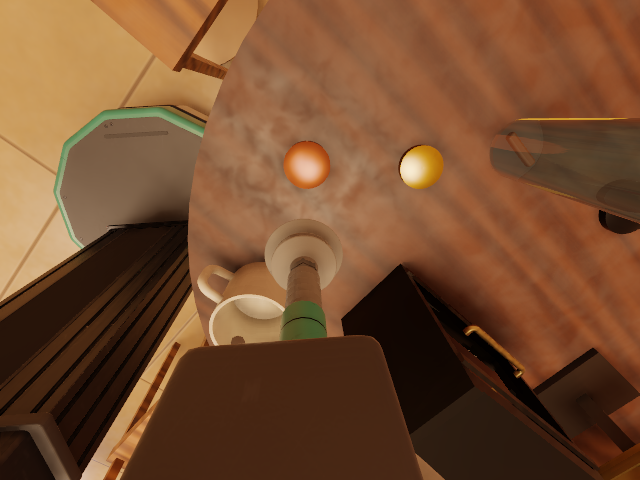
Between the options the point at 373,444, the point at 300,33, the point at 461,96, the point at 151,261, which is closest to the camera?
the point at 373,444

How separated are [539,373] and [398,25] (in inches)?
22.09

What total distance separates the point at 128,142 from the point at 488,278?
901mm

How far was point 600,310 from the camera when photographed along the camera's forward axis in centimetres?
49.8

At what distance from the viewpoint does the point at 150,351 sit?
1.960 feet

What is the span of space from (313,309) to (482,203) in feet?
1.232

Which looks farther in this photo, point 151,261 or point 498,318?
point 151,261

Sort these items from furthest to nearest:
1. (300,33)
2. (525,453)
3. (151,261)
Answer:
1. (151,261)
2. (300,33)
3. (525,453)

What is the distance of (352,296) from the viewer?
476mm

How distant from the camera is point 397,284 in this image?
42.8cm

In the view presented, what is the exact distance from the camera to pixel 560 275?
469 mm

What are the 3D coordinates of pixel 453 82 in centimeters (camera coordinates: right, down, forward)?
(15.2, -17.9, 37.5)

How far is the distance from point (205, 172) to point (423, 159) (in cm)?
26.4

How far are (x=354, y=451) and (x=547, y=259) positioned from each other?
0.527m

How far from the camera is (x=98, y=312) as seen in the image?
557 mm

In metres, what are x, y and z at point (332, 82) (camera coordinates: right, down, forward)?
(0.014, -0.177, 0.372)

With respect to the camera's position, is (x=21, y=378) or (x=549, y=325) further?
(x=549, y=325)

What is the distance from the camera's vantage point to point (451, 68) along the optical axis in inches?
14.57

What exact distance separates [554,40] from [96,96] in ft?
3.968

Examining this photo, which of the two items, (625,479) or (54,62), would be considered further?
(54,62)

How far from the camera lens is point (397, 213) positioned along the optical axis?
1.411ft

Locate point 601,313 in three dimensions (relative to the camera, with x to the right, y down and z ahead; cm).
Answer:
(42.6, 11.1, 50.1)

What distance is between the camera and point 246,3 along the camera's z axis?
3.150 feet
